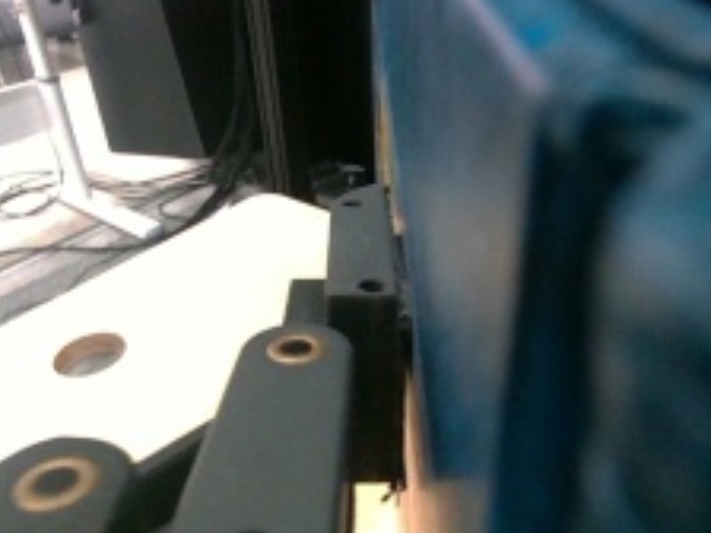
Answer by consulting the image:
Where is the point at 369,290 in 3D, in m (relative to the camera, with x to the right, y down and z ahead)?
(0.002, 0.003, 0.089)

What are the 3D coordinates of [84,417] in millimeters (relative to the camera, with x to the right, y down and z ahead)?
(-168, 94, 435)

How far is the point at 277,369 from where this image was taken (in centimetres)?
6.9

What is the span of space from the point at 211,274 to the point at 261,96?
1.122m

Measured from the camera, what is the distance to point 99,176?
2216 mm

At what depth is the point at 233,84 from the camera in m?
1.737

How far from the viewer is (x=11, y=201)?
2.160 metres

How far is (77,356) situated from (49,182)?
1931 millimetres

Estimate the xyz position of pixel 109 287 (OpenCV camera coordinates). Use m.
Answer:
(-0.197, 0.017, 0.562)

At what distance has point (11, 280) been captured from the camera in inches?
70.03

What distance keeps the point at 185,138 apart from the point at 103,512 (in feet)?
6.310

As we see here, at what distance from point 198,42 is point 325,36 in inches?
12.77

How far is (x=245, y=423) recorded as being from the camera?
6.1 cm

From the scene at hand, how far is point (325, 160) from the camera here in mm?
1755

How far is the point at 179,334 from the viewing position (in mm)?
500

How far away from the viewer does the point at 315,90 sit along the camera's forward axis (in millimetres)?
1644

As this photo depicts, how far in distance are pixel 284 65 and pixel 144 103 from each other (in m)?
0.557
